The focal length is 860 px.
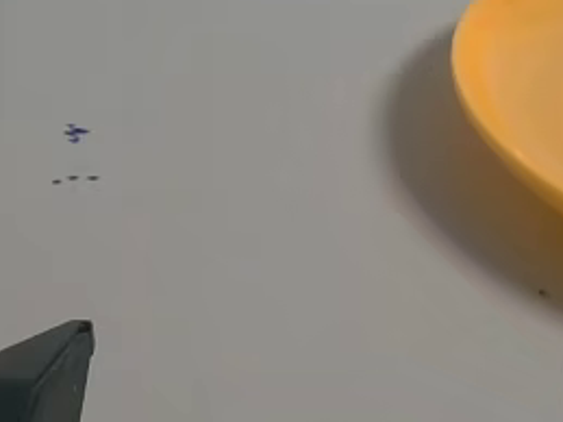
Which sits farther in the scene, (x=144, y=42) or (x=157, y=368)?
(x=144, y=42)

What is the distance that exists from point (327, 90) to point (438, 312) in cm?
10.4

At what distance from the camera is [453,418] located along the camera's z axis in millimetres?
179

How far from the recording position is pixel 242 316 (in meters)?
0.210

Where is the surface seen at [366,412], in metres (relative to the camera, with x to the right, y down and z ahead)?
(0.018, 0.044, 0.183)

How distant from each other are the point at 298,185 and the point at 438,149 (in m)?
0.042

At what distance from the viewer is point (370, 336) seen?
0.200 metres

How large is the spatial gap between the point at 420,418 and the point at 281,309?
0.047 metres

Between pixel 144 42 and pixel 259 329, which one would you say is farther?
pixel 144 42

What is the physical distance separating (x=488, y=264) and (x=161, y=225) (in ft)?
0.292

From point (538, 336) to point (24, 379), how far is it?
0.130m

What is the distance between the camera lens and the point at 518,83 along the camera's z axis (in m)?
0.261

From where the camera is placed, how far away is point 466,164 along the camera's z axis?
0.247m

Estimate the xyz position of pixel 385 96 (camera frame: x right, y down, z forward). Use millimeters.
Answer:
(33, -35, 277)

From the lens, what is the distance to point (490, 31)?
26.9 centimetres

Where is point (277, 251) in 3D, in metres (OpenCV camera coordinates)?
(-0.001, 0.011, 0.227)

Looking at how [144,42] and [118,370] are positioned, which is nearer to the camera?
[118,370]

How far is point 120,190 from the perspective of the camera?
255mm

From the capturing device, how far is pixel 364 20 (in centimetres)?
31.8

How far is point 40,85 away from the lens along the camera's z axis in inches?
12.18
